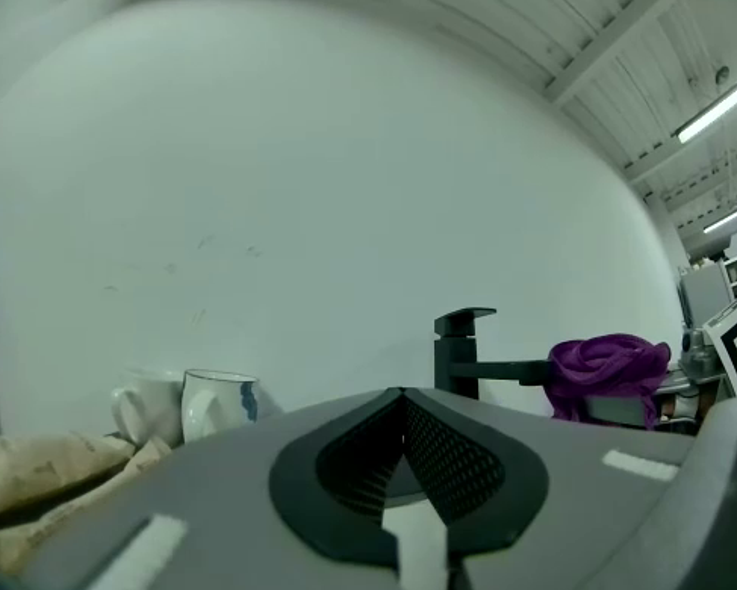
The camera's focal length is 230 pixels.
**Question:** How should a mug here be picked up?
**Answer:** Grip it gently by the handle or rim and keep it upright, since it could chip or break if dropped.

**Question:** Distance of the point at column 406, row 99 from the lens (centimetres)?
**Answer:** 49.7cm

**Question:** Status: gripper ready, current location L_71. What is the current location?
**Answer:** L_71

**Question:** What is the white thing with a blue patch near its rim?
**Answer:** It is a mug with a handle.

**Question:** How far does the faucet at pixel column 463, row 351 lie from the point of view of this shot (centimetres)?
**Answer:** 25.4cm

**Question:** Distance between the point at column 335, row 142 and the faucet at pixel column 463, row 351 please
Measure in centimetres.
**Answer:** 42.0cm

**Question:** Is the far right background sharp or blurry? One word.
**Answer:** Blurry

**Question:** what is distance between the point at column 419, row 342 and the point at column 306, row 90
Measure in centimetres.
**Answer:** 59.0cm

